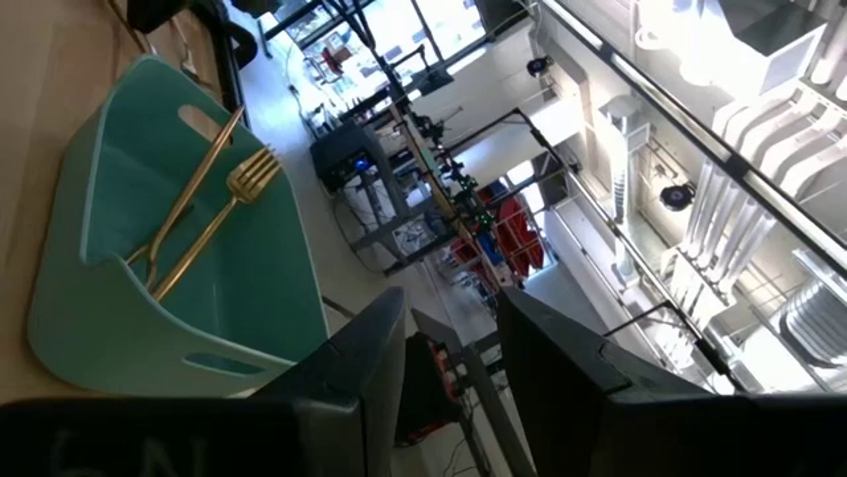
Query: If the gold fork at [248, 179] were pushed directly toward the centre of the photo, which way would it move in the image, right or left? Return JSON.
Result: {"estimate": "right"}
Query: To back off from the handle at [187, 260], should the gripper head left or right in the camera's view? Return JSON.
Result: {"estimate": "right"}
